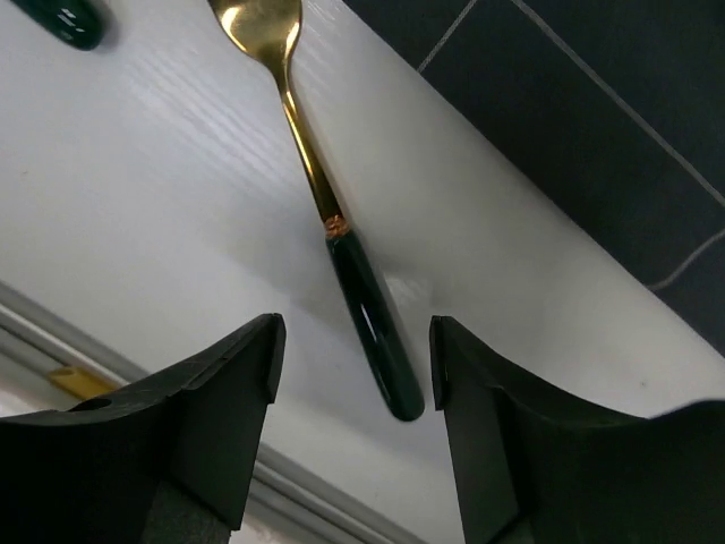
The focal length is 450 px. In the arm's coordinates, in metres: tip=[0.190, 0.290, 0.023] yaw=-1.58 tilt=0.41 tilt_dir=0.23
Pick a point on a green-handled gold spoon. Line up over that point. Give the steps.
Green-handled gold spoon: pixel (263, 27)
Spot straight below the gripper: (356, 318)
Error right in the image ≈ -0.024 m
Error up in the image ≈ 0.089 m
Image right, in the arm's axes = (cos(yaw), sin(yaw)) = (cos(-1.58), sin(-1.58)) = (-0.009, -1.000)
Image up, in the arm's axes = (-sin(yaw), cos(yaw)) = (1.000, -0.009)
Move = error right · image right + error up · image up = -0.024 · (-0.009, -1.000) + 0.089 · (1.000, -0.009) = (0.089, 0.023) m
Target = tip + move = (0.190, 0.290) + (0.089, 0.023) = (0.279, 0.313) m
Distance to move = √(0.089² + 0.023²) = 0.092 m
Lined up already (within 0.02 m)? 0.092 ≥ 0.02, so no
